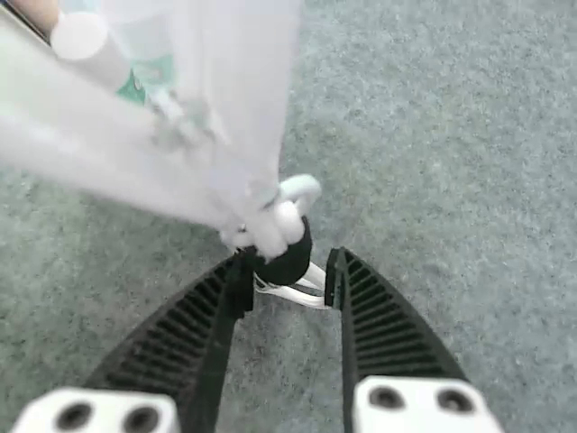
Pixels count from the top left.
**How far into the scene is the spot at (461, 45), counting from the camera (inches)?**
10.6 in

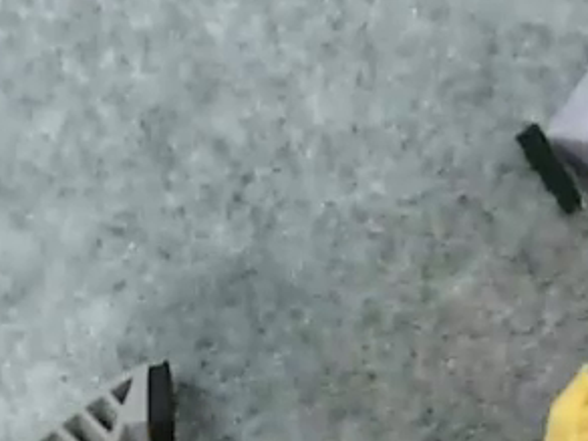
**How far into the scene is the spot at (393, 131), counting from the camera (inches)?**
4.8 in

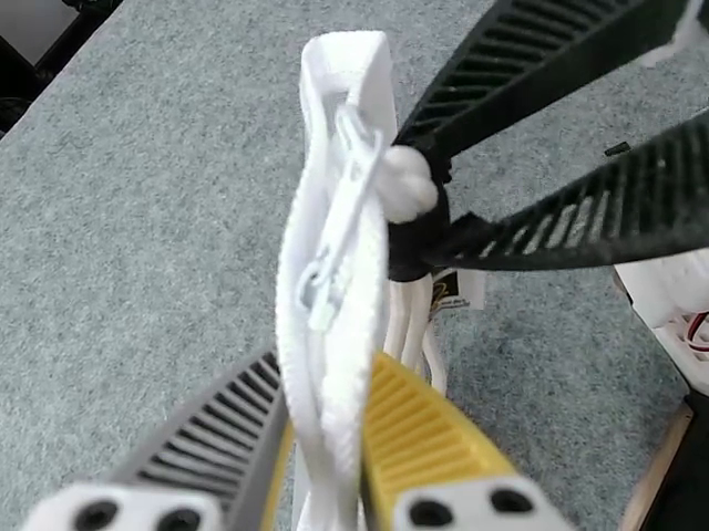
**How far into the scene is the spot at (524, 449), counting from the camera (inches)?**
10.0 in

